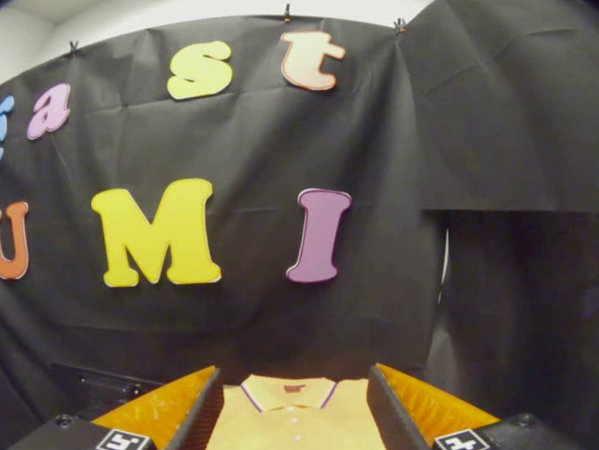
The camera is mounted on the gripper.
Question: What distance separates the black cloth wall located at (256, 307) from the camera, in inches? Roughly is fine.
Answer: The black cloth wall located at (256, 307) is at a depth of 31 inches.

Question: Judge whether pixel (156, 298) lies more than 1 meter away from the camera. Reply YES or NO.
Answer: NO

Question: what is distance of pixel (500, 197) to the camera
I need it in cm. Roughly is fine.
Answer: The range from the camera to pixel (500, 197) is 46 centimeters.

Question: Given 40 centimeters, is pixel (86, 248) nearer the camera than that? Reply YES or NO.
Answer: NO

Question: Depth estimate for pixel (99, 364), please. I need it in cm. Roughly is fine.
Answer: From the viewpoint of this photo, pixel (99, 364) is 70 centimeters away.

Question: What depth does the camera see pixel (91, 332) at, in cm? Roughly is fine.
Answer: Measured from the camera, pixel (91, 332) is 70 centimeters away.

